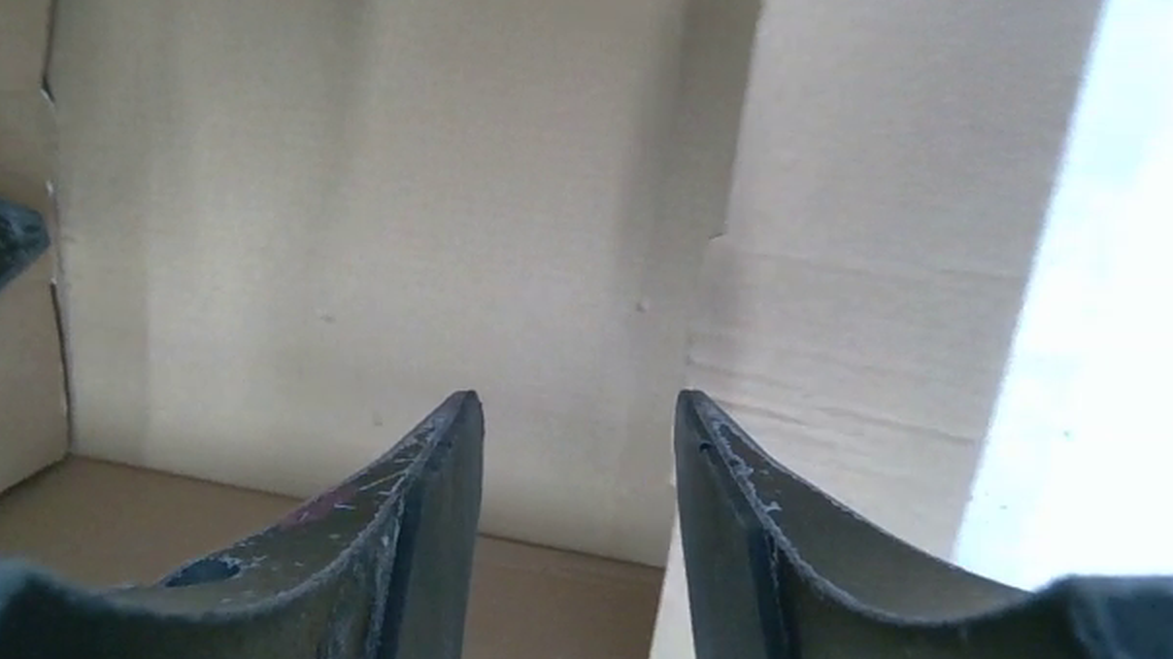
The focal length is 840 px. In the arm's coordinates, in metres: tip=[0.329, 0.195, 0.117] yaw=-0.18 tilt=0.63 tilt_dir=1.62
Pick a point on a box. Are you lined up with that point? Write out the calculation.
Box: pixel (447, 125)
Where the gripper would land if lowered straight down: (641, 277)
Offset right in the picture ≈ -0.055 m
Offset up in the picture ≈ 0.043 m
Picture right, in the arm's axes = (cos(yaw), sin(yaw)) = (cos(-0.18), sin(-0.18)) = (0.984, -0.179)
Picture up, in the arm's axes = (-sin(yaw), cos(yaw)) = (0.179, 0.984)
Move = offset right × picture right + offset up × picture up = -0.055 × (0.984, -0.179) + 0.043 × (0.179, 0.984) = (-0.046, 0.052) m
Target = tip + move = (0.329, 0.195) + (-0.046, 0.052) = (0.283, 0.247) m
Length of the move = √((-0.046)² + 0.052²) = 0.069 m
Lined up (within 0.02 m)? 0.069 ≥ 0.02, so no
